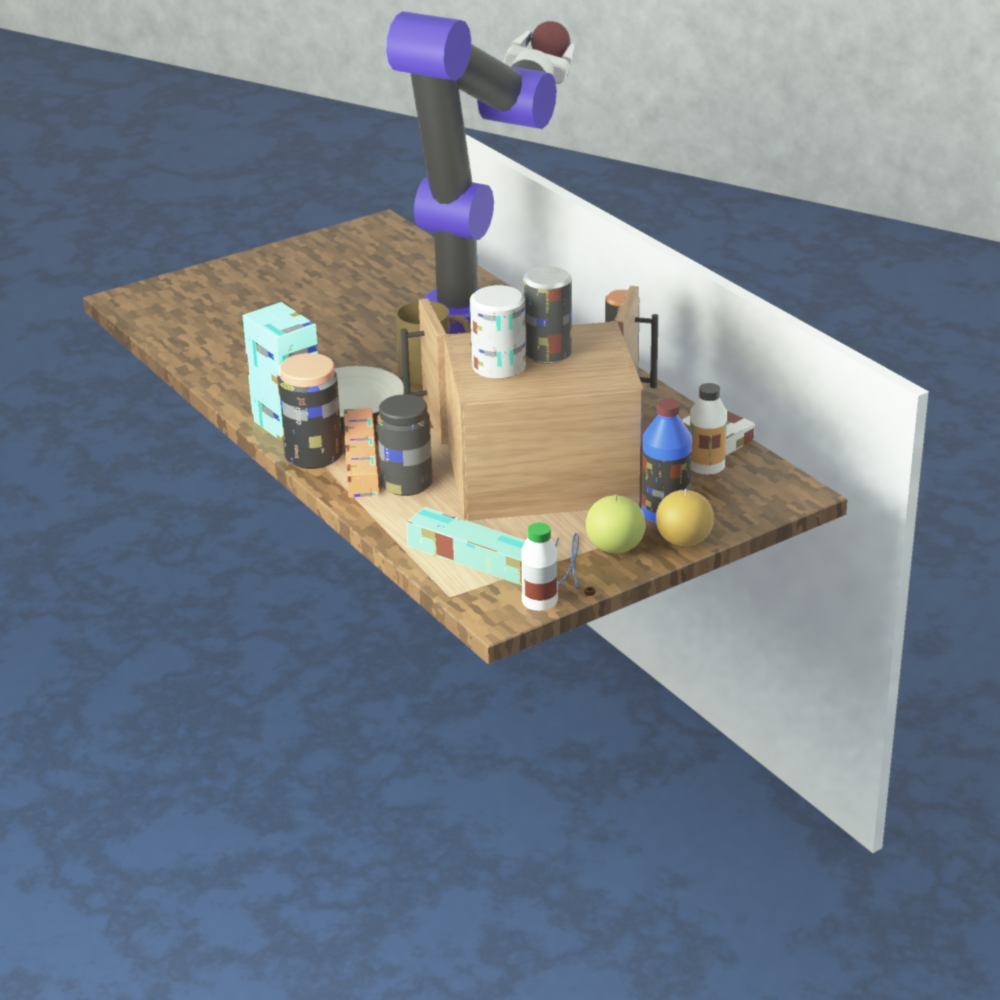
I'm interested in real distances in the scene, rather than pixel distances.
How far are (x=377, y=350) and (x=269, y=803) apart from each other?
30.84 inches

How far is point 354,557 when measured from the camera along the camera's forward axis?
4.094 metres

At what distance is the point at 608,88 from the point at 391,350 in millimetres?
2553

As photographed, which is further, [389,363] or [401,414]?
[389,363]

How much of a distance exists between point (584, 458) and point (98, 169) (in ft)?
10.786

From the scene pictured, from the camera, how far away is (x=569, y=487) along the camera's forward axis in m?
2.878

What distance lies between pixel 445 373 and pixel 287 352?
0.231 m

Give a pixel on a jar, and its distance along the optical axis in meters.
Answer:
(405,445), 2.893 meters

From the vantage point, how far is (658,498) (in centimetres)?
284.9

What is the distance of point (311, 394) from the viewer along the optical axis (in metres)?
2.941

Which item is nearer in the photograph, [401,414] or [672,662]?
[401,414]

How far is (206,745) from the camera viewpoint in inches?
141.81

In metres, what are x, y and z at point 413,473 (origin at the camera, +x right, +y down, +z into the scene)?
(-0.122, -0.037, 2.919)

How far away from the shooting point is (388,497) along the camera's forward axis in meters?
2.941

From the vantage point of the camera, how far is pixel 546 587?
268.2cm

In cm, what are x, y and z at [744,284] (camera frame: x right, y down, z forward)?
(59.9, -52.8, 508.6)

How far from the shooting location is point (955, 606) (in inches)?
153.94

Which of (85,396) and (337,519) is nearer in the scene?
(337,519)
